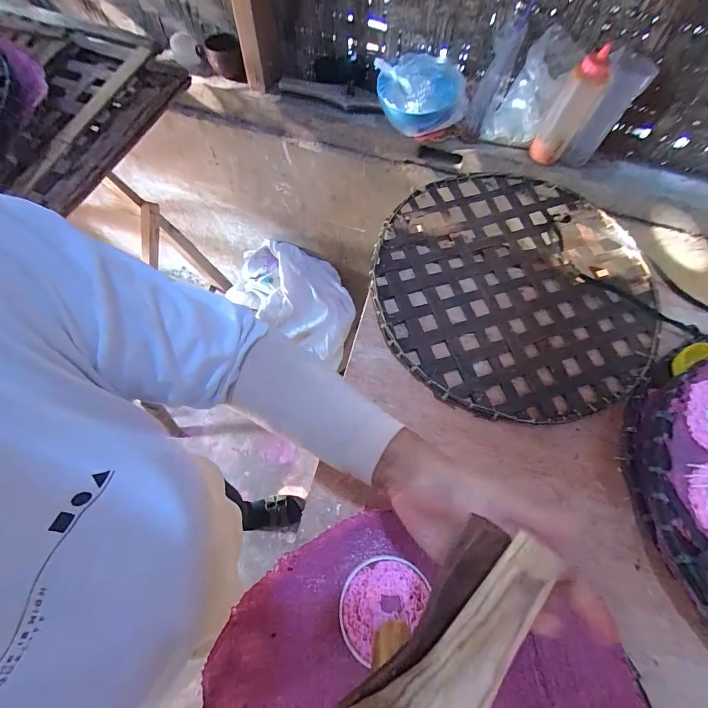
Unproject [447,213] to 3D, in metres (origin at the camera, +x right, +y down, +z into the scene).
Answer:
(0.139, -0.210, 0.538)

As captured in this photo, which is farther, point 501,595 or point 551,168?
point 551,168

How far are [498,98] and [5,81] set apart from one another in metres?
0.80

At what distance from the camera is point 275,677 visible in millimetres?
319

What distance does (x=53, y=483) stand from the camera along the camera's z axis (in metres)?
0.20

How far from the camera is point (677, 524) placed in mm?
371

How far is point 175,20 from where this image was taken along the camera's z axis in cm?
78.4

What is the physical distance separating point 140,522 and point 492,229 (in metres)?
0.54

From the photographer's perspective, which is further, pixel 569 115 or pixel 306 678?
pixel 569 115

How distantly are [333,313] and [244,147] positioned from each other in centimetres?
49.8

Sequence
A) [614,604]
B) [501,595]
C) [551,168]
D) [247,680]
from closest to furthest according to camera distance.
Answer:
[501,595] → [247,680] → [614,604] → [551,168]

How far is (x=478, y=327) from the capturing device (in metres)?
0.47

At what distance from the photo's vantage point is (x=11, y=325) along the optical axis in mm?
176

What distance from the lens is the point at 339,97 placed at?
31.27 inches

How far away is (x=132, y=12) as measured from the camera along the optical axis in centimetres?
80.5

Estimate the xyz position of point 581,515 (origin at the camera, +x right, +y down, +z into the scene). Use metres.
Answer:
(0.239, 0.170, 0.380)

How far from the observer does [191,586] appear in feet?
0.98

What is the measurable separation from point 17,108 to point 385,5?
2.069ft

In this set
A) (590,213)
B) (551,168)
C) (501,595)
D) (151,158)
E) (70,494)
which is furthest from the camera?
(151,158)

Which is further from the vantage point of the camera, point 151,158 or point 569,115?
point 151,158

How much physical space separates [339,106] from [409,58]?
0.16 metres

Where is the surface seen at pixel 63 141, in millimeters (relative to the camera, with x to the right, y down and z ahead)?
(-392, -287, 491)

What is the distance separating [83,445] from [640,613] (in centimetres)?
49.6
